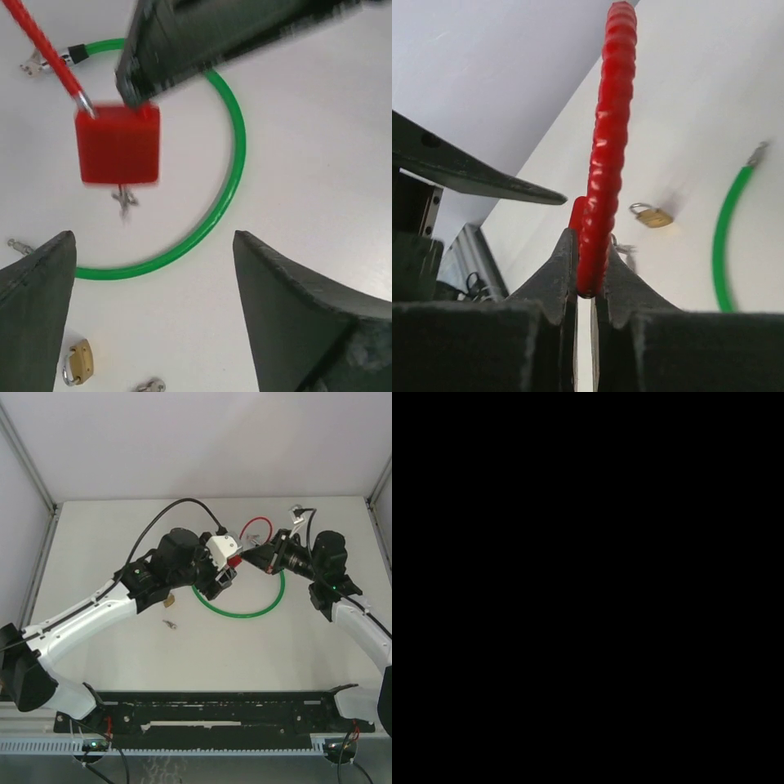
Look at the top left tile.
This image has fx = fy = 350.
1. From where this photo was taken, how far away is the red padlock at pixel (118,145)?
About 13.4 cm from the camera.
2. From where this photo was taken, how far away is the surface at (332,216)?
About 37.6 cm from the camera.
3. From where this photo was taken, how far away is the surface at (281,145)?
About 39.3 cm from the camera.
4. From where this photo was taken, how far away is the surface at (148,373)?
About 35.9 cm from the camera.
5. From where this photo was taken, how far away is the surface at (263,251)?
About 12.0 cm from the camera.
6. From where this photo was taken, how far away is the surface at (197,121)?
About 40.4 cm from the camera.
